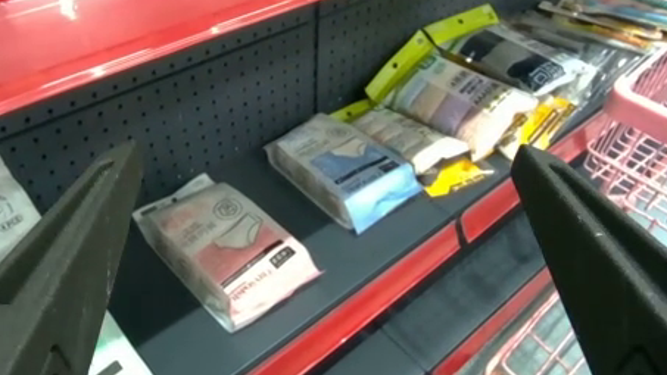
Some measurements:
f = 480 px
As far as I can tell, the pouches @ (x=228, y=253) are 52 cm from the camera.
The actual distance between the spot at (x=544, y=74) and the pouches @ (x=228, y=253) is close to 51 cm.
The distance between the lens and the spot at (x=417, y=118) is 73 cm.
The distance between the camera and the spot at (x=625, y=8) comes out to 100 cm.
